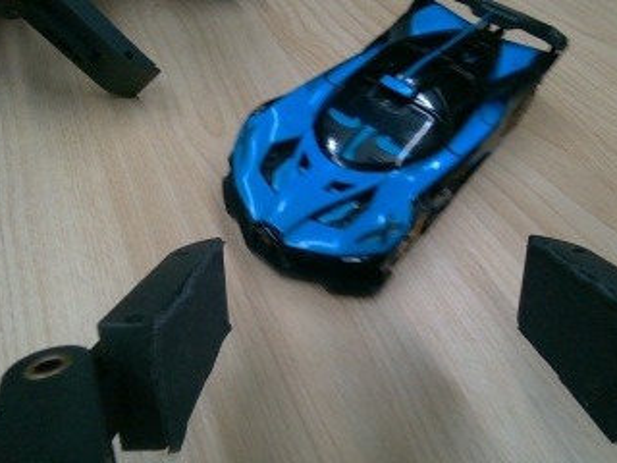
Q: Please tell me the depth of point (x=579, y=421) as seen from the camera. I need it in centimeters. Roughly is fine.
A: Somewhere near 11 cm.
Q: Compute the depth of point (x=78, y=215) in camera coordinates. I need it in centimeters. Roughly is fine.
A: Looks like 14 cm.
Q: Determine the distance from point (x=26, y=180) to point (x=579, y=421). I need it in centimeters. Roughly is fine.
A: It's about 19 cm.
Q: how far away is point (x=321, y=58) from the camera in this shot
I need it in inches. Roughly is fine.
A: Around 8 in.
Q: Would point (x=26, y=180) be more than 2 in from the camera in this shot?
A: yes
